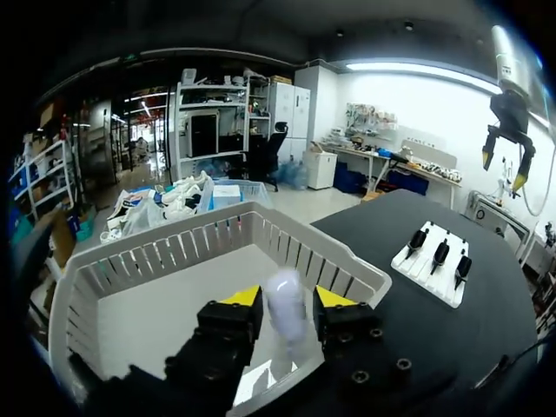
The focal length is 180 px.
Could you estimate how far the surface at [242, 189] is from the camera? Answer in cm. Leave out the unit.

76.2

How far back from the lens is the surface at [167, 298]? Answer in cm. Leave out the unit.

19.0

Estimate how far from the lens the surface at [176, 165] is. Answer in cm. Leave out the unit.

233.0

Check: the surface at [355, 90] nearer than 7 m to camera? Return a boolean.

true

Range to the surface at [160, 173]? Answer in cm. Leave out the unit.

325.9

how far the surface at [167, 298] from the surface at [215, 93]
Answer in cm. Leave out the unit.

318.0

